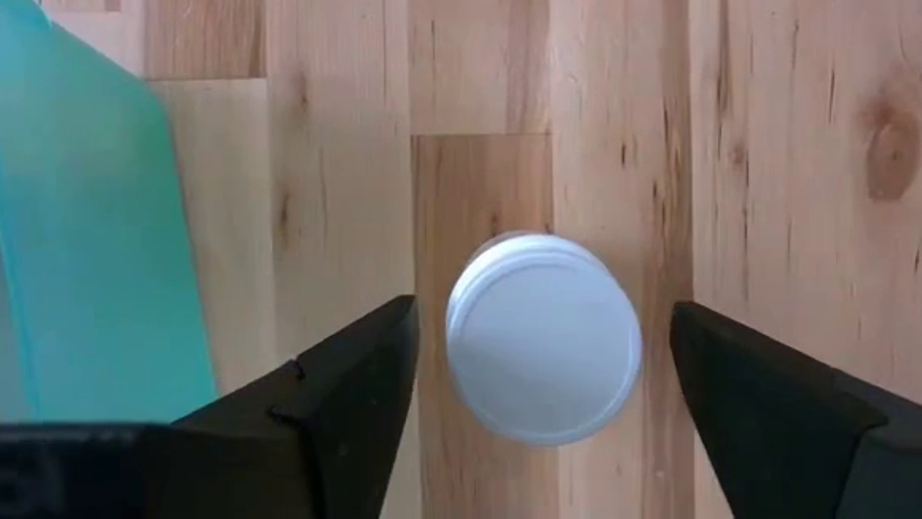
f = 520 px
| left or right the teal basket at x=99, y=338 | Left |
